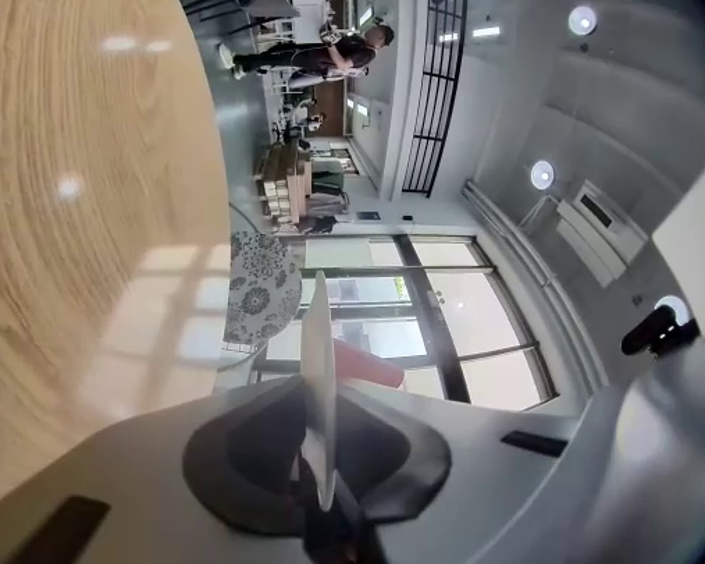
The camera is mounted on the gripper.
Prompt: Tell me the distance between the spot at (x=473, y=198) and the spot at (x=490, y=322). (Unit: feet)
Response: Estimated: 9.1 feet.

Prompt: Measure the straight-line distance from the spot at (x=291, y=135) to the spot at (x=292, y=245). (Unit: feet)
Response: Roughly 10.5 feet in a straight line.

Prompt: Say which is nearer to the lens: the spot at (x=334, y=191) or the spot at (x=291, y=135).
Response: the spot at (x=334, y=191)

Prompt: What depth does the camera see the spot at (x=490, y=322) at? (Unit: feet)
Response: The depth is 10.3 feet.

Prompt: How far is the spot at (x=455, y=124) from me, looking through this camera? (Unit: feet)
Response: I'd say 11.4 feet.

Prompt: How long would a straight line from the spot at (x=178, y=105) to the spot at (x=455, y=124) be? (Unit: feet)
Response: Roughly 16.3 feet in a straight line.

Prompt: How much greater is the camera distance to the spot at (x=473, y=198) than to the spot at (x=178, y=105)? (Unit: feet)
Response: Depth difference is 13.7 feet.

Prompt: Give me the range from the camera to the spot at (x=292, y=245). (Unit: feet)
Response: It's roughly 12.0 feet from the lens.

